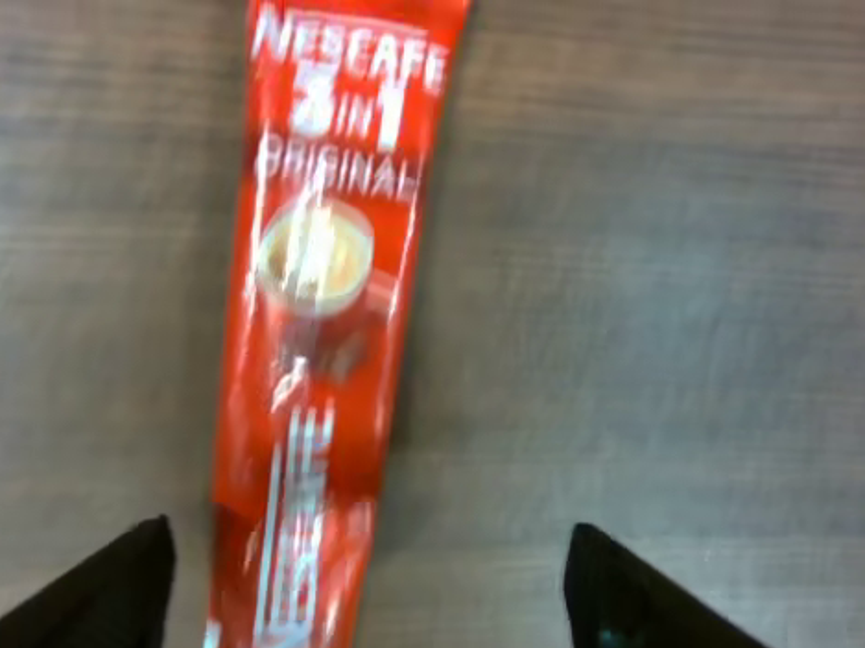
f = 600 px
the red pouch at pixel (351, 56) axial distance ahead of gripper - 3.0 cm
the red pouch at pixel (351, 56) vert. offset from the gripper's centerline, wrist cam - 7.1 cm up
the red pouch at pixel (351, 56) lateral position vs fingertips - 0.3 cm left
